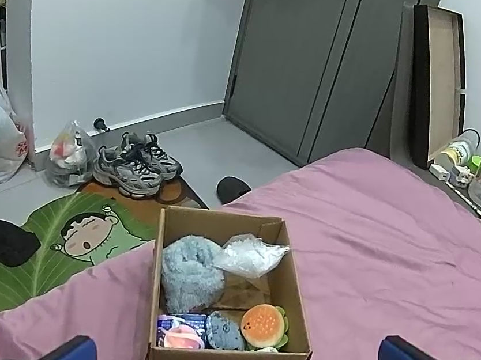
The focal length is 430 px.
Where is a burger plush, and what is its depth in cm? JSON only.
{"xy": [265, 326], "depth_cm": 45.1}
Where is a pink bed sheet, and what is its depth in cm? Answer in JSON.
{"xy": [417, 268], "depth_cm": 62.7}
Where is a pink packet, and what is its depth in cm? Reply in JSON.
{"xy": [178, 334], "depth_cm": 42.3}
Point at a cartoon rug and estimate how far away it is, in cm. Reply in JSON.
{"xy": [71, 245], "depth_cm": 112.4}
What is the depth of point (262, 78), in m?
1.662
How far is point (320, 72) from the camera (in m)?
1.463
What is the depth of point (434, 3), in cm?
105.9
